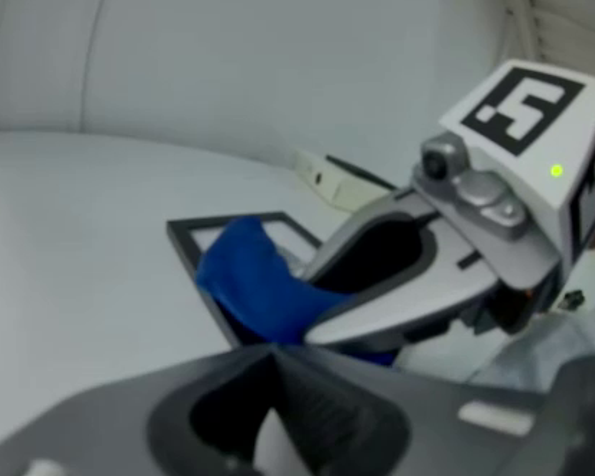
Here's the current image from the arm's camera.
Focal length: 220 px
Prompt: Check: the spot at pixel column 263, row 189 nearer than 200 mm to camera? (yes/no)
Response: no

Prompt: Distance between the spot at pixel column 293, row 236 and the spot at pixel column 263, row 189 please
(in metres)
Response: 0.17 m

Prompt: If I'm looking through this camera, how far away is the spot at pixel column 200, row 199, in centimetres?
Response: 26 cm

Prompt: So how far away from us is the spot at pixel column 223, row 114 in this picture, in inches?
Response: 21 in

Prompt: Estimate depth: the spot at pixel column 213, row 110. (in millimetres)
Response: 508 mm

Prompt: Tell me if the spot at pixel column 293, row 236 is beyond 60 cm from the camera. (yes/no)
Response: no

